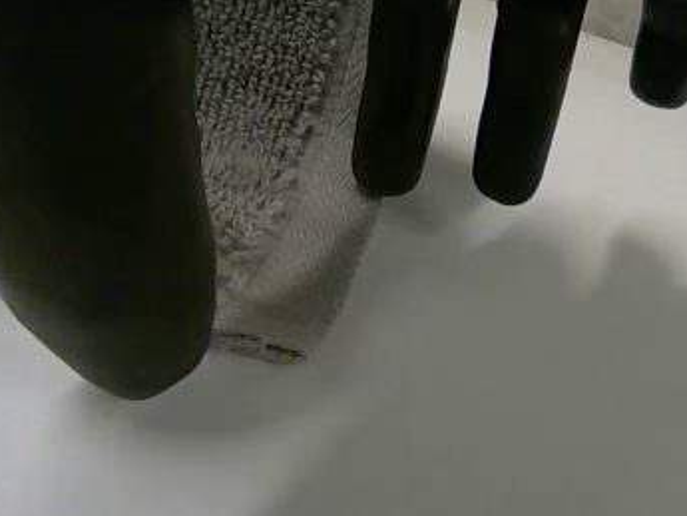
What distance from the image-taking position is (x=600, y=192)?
347mm

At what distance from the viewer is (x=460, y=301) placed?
0.904ft

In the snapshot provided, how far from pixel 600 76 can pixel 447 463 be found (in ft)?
1.027

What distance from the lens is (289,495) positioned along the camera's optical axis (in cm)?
20.6

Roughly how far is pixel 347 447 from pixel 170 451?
0.048 meters

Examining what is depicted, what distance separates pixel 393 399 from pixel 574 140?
0.663 ft

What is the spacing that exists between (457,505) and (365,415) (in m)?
0.039

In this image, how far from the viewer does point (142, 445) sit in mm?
215

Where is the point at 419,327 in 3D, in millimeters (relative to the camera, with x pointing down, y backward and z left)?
(24, -262, -26)

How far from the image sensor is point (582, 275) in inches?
11.69

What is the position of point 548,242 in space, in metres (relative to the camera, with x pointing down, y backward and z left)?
(-0.006, -0.312, -0.083)

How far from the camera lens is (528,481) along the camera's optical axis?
8.58 inches

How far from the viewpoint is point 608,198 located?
345mm

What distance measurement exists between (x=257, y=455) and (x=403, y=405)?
0.152 feet

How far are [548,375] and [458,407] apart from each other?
0.036m

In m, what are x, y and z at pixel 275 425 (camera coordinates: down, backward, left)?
(0.048, -0.224, 0.019)

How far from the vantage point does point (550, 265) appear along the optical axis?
0.980 ft

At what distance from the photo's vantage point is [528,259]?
300 millimetres
